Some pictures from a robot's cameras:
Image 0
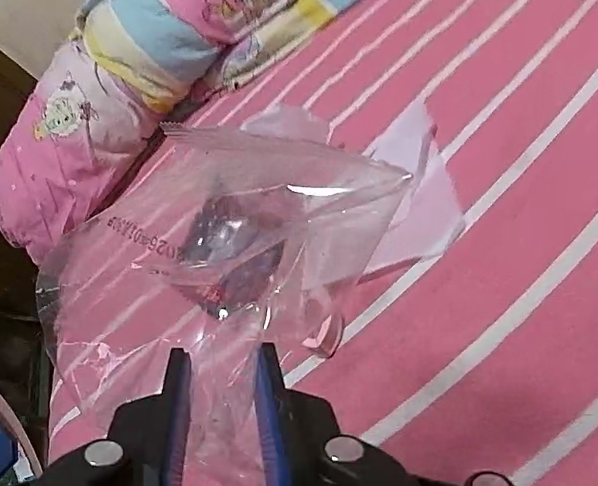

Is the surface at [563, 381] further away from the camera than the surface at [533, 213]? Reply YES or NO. NO
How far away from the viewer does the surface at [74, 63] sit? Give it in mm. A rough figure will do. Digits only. 661
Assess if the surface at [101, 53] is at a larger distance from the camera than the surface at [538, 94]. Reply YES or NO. YES
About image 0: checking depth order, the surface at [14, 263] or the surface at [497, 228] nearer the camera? surface at [497, 228]
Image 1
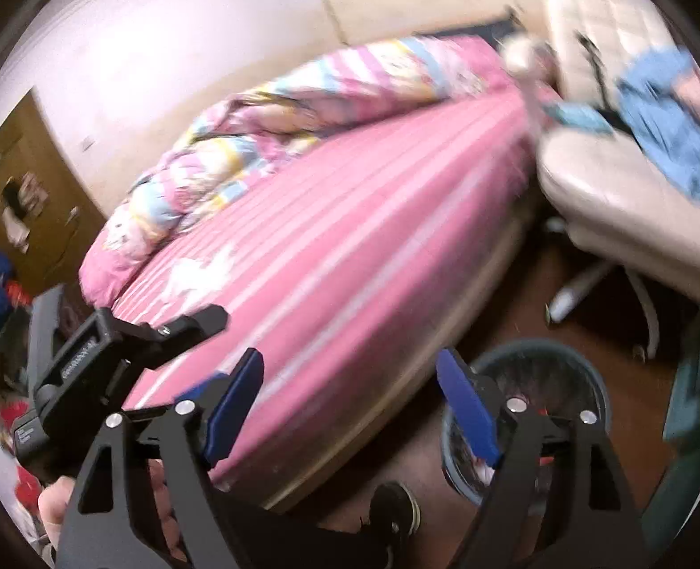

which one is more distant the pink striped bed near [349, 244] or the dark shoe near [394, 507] dark shoe
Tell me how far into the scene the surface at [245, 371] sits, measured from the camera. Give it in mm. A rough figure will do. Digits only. 93
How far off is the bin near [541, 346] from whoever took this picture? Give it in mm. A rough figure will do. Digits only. 345
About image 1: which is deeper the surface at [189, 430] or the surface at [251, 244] surface at [251, 244]
